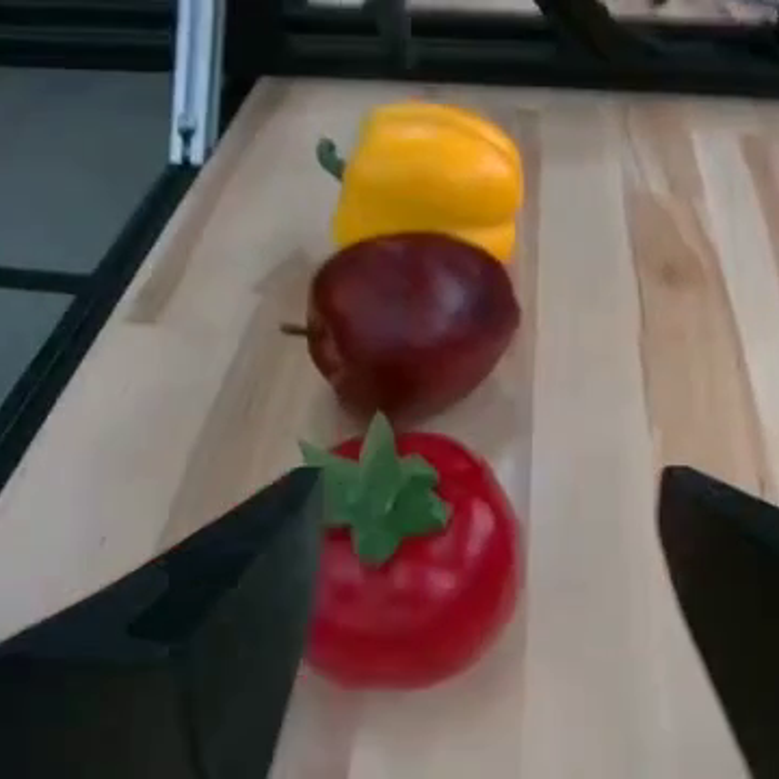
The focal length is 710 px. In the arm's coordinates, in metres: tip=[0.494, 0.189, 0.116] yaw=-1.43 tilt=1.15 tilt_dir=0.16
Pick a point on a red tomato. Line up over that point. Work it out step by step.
Red tomato: at (410, 617)
Going straight down, the gripper lands at: (490, 756)
Gap right in the image ≈ -0.019 m
Gap up in the image ≈ 0.013 m
Image right, in the arm's axes = (cos(yaw), sin(yaw)) = (cos(-1.43), sin(-1.43)) = (0.140, -0.990)
Image up, in the arm's axes = (-sin(yaw), cos(yaw)) = (0.990, 0.140)
Move = gap right × image right + gap up × image up = -0.019 × (0.140, -0.990) + 0.013 × (0.990, 0.140) = (0.010, 0.021) m
Target = tip + move = (0.494, 0.189) + (0.010, 0.021) = (0.504, 0.210) m
Length of the move = √(0.010² + 0.021²) = 0.023 m
Lined up already (within 0.02 m)? 0.023 ≥ 0.02, so no
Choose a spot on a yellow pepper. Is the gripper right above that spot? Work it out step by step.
Yellow pepper: at (429, 176)
Going straight down, the gripper lands at: (490, 756)
Gap right in the image ≈ -0.017 m
Gap up in the image ≈ 0.186 m
Image right, in the arm's axes = (cos(yaw), sin(yaw)) = (cos(-1.43), sin(-1.43)) = (0.140, -0.990)
Image up, in the arm's axes = (-sin(yaw), cos(yaw)) = (0.990, 0.140)
Move = gap right × image right + gap up × image up = -0.017 × (0.140, -0.990) + 0.186 × (0.990, 0.140) = (0.182, 0.043) m
Target = tip + move = (0.494, 0.189) + (0.182, 0.043) = (0.676, 0.232) m
Length of the move = √(0.182² + 0.043²) = 0.187 m
Lined up (within 0.02 m)? 0.187 ≥ 0.02, so no
